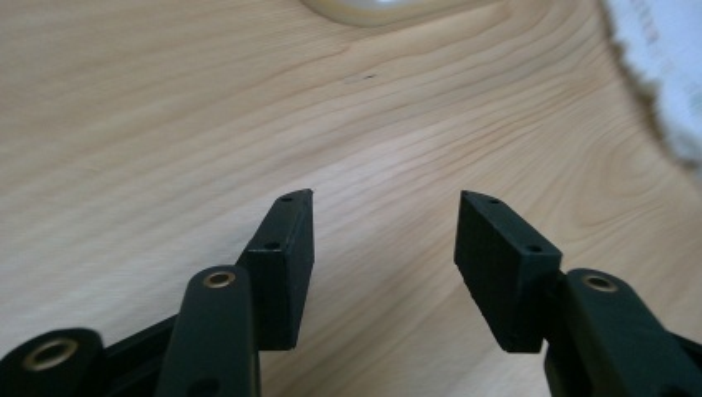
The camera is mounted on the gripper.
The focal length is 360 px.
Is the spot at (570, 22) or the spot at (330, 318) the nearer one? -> the spot at (330, 318)
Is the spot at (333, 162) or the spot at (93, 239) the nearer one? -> the spot at (93, 239)
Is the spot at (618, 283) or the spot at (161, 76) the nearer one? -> the spot at (618, 283)
